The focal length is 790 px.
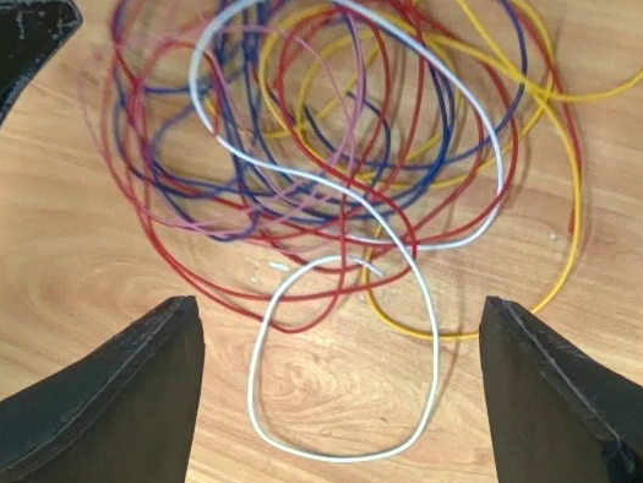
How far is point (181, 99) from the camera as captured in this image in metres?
0.347

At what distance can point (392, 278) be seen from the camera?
32.0cm

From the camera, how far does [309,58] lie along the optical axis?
32.4 centimetres

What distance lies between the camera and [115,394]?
3.80 inches

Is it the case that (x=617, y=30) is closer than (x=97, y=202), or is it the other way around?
(x=617, y=30)

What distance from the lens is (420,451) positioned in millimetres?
338

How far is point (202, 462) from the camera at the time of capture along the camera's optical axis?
1.236 feet

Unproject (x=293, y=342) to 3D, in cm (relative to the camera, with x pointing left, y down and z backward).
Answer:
(1.2, 4.4, -34.9)

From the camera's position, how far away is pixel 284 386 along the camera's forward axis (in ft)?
1.163

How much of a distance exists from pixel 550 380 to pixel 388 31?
0.758 feet

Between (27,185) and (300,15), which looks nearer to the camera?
(300,15)

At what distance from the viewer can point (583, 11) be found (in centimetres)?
28.5

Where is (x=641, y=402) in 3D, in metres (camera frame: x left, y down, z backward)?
(-0.037, 0.019, -0.090)

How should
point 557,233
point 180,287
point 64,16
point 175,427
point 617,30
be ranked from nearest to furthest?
point 175,427 < point 64,16 < point 617,30 < point 557,233 < point 180,287

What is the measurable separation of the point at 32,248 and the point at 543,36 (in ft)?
0.842

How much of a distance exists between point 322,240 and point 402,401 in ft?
0.250

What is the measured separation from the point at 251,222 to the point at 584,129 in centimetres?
14.3

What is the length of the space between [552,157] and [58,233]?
232mm

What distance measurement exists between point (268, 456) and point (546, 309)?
0.472 feet

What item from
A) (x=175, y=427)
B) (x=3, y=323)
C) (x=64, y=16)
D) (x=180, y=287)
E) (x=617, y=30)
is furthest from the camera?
(x=3, y=323)

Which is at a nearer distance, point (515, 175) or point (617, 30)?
point (617, 30)

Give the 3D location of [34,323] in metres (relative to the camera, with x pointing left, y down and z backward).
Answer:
(0.142, 0.040, -0.396)

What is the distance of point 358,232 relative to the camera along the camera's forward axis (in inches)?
13.01
